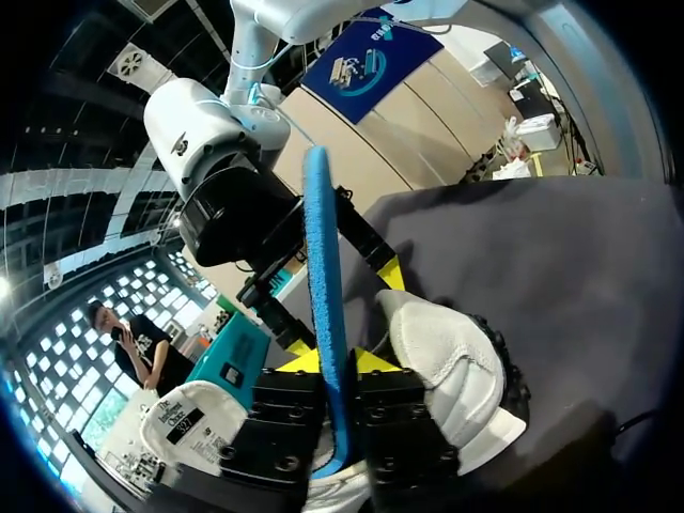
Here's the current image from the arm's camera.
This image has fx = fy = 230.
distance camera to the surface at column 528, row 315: 131 mm
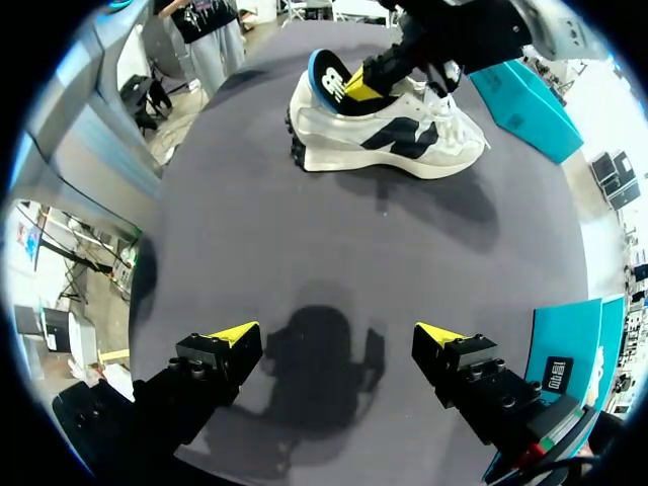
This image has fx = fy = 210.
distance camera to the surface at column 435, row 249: 246 mm
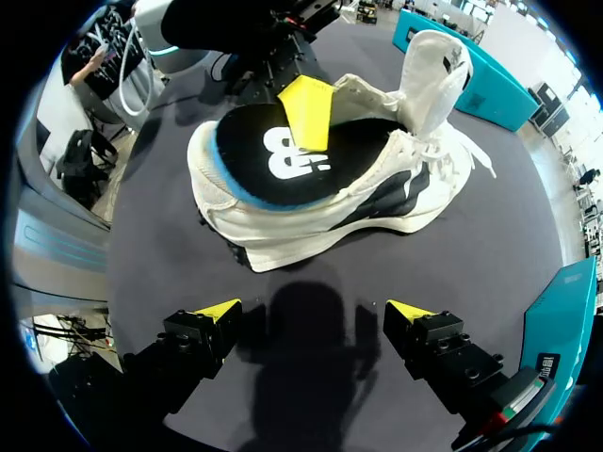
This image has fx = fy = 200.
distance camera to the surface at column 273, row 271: 181 mm
